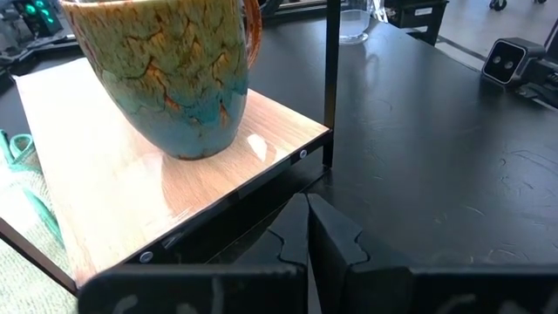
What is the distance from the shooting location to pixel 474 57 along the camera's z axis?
2448 mm

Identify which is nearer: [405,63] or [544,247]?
[544,247]

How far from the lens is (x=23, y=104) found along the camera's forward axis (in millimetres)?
322

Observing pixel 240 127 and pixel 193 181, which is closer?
pixel 193 181

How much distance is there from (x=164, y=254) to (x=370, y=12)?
65.4 cm

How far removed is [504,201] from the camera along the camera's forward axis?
0.727 feet

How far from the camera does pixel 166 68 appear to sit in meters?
0.154

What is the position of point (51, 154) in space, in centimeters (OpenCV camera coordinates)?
(-19.8, -0.4, 24.0)

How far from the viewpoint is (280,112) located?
0.262 m

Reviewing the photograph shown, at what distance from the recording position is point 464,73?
1.271ft

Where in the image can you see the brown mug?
(166, 71)

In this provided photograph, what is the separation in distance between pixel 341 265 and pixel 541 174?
276mm

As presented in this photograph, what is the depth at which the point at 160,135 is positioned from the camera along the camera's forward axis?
19.0 centimetres

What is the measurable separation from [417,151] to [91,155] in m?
0.296

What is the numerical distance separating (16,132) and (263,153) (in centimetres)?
36.6

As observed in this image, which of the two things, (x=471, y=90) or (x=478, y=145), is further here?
(x=471, y=90)

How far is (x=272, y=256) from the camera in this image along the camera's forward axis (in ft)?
0.197

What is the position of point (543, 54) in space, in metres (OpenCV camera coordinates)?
(0.298, -0.120, 0.318)
